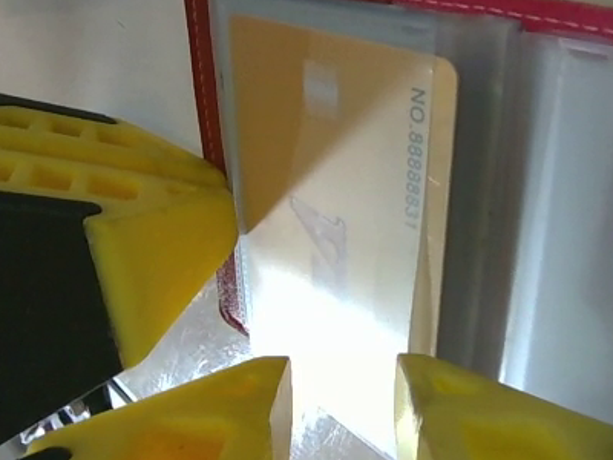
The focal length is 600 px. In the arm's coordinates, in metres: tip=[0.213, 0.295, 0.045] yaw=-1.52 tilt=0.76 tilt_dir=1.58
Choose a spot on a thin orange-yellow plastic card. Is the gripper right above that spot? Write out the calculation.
Thin orange-yellow plastic card: pixel (339, 186)
Where the gripper would land: (426, 321)
Gap right in the image ≈ -0.022 m
Gap up in the image ≈ 0.019 m
Image right, in the arm's axes = (cos(yaw), sin(yaw)) = (cos(-1.52), sin(-1.52)) = (0.051, -0.999)
Image up, in the arm's axes = (-sin(yaw), cos(yaw)) = (0.999, 0.051)
Move = gap right × image right + gap up × image up = -0.022 × (0.051, -0.999) + 0.019 × (0.999, 0.051) = (0.018, 0.023) m
New position = tip + move = (0.213, 0.295) + (0.018, 0.023) = (0.231, 0.318) m
Length of the move = √(0.018² + 0.023²) = 0.029 m
Lined up (within 0.02 m)? 0.029 ≥ 0.02, so no
